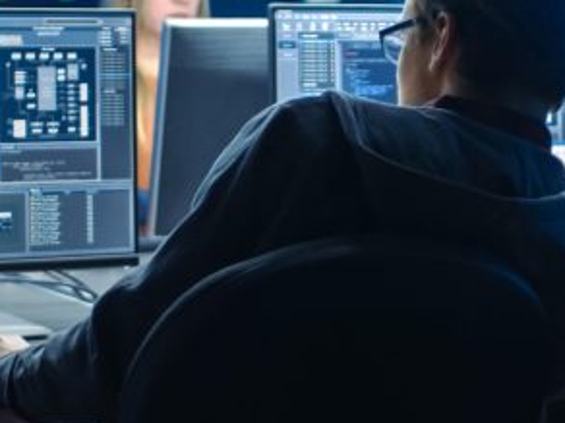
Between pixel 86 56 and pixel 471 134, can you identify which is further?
pixel 86 56

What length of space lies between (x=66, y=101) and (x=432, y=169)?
0.97m

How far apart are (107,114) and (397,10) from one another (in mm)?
611

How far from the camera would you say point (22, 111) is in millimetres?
2232

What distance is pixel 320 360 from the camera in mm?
1223

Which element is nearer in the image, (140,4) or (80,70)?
(80,70)

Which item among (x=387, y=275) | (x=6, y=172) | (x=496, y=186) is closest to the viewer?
(x=387, y=275)

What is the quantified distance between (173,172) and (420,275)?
1.50 metres

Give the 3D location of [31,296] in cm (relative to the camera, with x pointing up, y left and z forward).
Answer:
(-13, 40, 253)

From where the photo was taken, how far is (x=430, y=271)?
1.22 m

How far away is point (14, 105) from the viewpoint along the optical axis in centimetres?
223

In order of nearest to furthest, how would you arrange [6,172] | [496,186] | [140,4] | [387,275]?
[387,275] → [496,186] → [6,172] → [140,4]

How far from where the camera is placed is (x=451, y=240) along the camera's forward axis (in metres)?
1.34

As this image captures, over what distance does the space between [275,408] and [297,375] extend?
0.03 metres

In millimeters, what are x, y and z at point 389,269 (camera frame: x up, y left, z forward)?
(-45, -83, 1212)

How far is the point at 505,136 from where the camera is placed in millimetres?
1505

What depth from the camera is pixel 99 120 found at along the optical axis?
89.5 inches

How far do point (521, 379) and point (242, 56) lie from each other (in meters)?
1.51

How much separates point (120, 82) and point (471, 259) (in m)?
1.12

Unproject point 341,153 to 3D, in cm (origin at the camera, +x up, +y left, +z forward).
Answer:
(5, -5, 135)

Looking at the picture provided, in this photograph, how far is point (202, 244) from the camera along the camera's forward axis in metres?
1.41

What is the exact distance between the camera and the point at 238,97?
8.93ft
